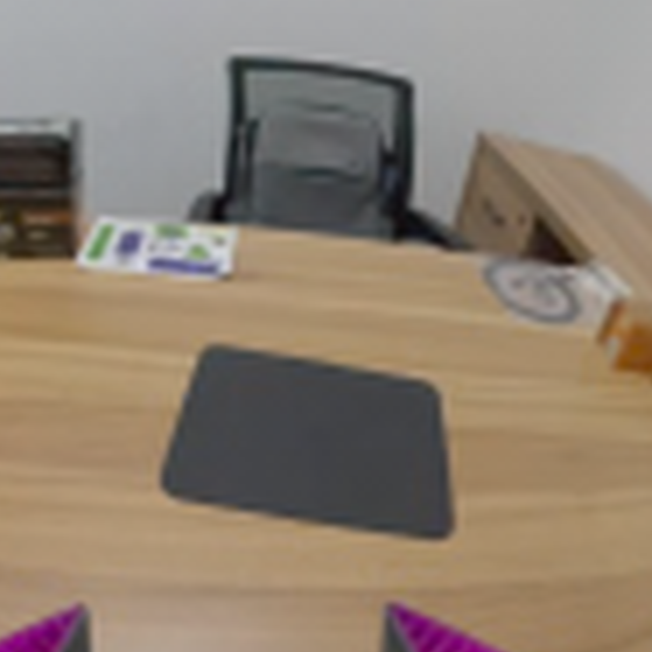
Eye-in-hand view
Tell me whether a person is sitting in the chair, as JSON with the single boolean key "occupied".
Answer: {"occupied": false}
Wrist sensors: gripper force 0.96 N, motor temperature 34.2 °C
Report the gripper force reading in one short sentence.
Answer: The gripper force is 0.96 N.
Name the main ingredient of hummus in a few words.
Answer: Chickpeas
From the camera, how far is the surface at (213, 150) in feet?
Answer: Roughly 6.3 ft from the viewpoint.
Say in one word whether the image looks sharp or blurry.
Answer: Blurry
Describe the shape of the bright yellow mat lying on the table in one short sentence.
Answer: The mat is dark grey rather than yellow, and it is a rectangle with rounded corners.
